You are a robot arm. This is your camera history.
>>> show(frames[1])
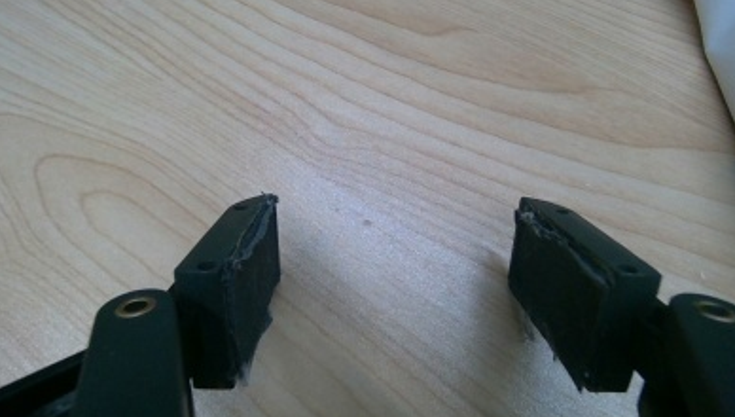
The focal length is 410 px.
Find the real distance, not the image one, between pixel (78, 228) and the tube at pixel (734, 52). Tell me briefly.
I get 20.7 centimeters.

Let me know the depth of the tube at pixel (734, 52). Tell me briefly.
Around 13.4 centimeters.

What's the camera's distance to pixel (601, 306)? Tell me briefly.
I'd say 6.5 centimeters.

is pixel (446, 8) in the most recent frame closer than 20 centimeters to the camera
yes

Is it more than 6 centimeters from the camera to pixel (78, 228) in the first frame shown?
yes

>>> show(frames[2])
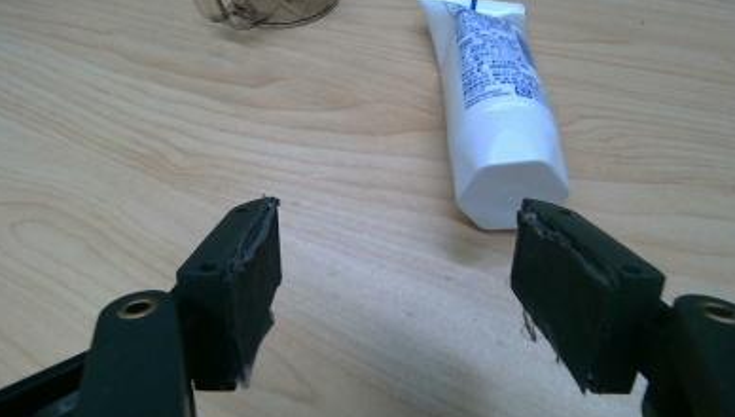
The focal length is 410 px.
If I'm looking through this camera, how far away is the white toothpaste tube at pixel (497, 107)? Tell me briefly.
Maybe 14.2 centimeters.

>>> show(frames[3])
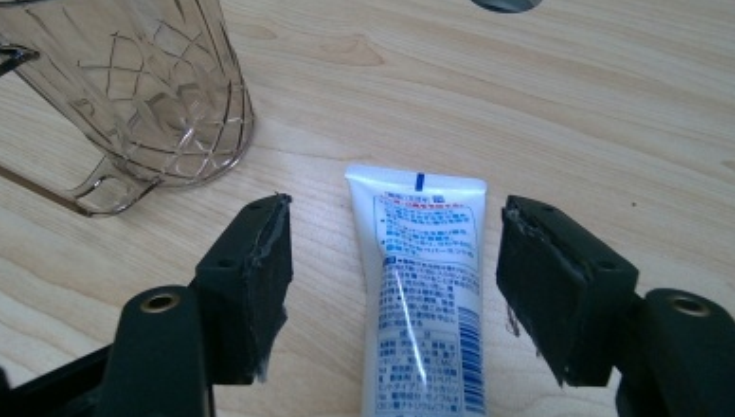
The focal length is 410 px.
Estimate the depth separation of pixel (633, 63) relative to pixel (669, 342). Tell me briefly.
Roughly 16.4 centimeters.

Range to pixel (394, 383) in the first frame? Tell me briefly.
9.4 centimeters or so.

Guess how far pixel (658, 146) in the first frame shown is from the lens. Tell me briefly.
12.9 centimeters from the camera.

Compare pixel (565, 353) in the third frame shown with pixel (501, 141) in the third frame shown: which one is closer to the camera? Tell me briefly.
I'd say pixel (565, 353) in the third frame shown.

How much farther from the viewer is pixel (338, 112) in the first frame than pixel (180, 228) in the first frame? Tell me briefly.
Pixel (338, 112) in the first frame is farther by 2.1 centimeters.

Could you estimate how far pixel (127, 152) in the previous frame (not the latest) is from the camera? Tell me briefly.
Somewhere near 19.6 centimeters.

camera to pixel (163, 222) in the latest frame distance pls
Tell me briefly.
18.5 centimeters.

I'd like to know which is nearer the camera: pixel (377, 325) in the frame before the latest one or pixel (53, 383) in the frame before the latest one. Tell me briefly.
Closer: pixel (53, 383) in the frame before the latest one

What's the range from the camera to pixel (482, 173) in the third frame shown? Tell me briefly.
The camera is 19.4 centimeters from pixel (482, 173) in the third frame shown.

